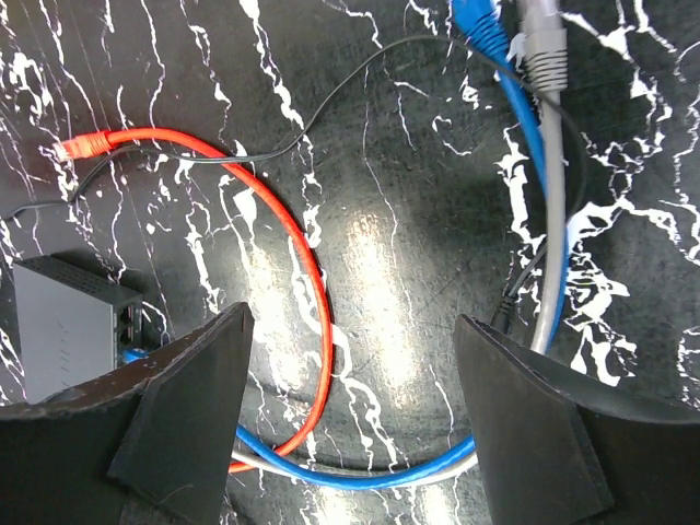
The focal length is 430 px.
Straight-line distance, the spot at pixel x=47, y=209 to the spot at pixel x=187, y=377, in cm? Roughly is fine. 30 centimetres
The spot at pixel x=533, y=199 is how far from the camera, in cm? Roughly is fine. 19 centimetres
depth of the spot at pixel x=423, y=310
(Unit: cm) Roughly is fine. 22 centimetres
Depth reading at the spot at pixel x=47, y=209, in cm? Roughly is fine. 32 centimetres
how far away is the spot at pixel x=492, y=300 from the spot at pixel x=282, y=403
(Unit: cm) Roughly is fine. 15 centimetres
